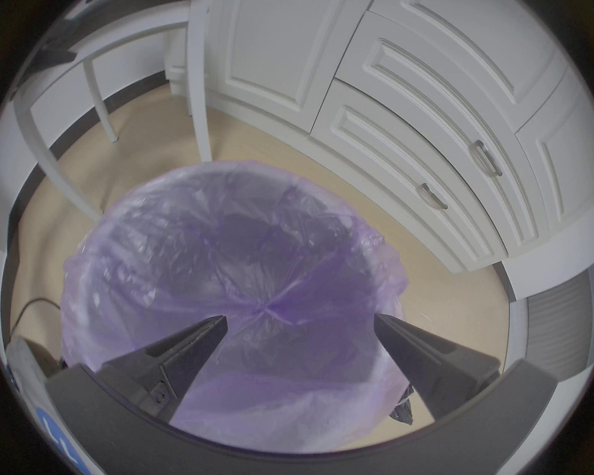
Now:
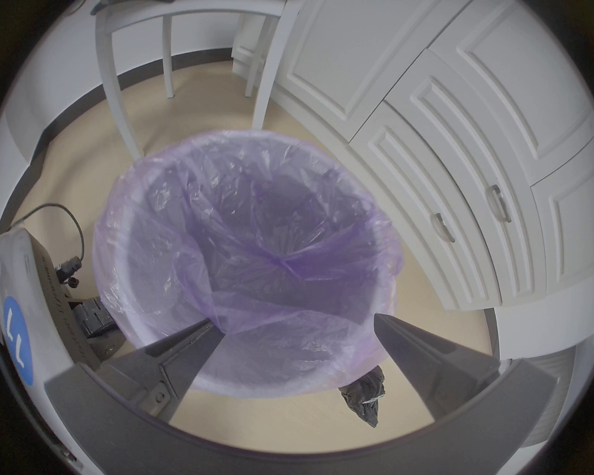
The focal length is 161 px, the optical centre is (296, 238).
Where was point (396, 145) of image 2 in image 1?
[361, 123]
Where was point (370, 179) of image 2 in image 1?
[343, 166]
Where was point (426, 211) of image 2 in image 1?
[411, 183]
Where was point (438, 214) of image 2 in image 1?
[424, 184]
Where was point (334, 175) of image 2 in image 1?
[295, 196]
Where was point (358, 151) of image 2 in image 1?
[322, 140]
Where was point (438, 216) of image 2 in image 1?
[424, 186]
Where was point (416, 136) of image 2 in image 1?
[381, 108]
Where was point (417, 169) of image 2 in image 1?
[390, 143]
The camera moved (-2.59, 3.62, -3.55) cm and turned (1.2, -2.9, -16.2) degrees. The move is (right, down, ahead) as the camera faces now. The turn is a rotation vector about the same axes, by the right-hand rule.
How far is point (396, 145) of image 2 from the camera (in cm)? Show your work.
In image 1: (361, 123)
Lens distortion: too large to triangulate
Estimated depth ≈ 36.6 cm
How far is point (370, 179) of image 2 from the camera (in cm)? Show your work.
In image 1: (343, 166)
Lens distortion: too large to triangulate
Estimated depth ≈ 49.8 cm
